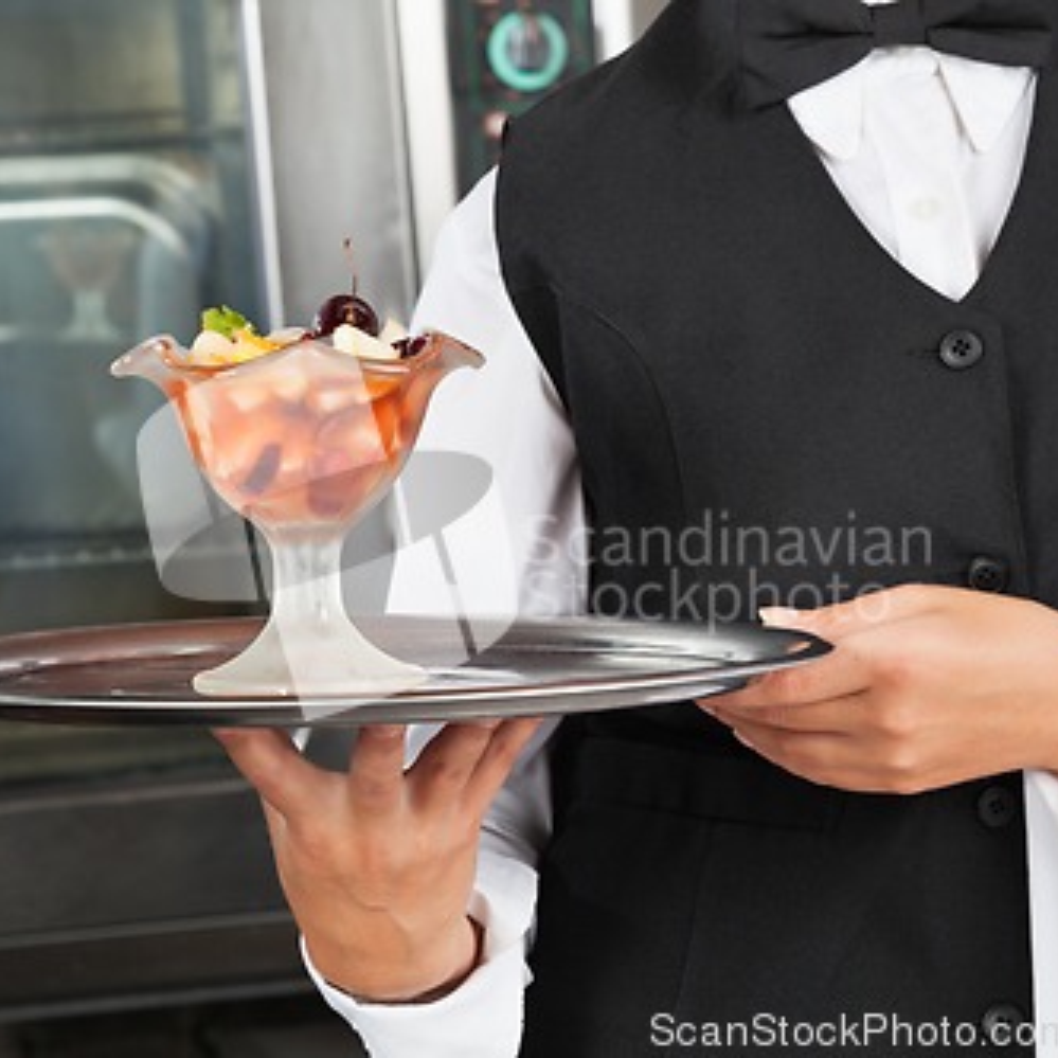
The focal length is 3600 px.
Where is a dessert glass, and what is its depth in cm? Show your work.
Location: (303, 487)
Endpoints: (297, 344), (312, 694)
Apparent size = sqrt((312 - 297)^2 + (694 - 344)^2) = 350 px
Real size ≈ 14.2 cm
Depth = focal length * real size / apparent size = 3600 * 14.2 / 350 = 146.1 cm
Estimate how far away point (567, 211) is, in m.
1.668
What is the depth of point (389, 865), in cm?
147.3
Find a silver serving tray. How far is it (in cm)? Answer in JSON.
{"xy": [436, 646], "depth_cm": 151.7}
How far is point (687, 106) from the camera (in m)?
1.676
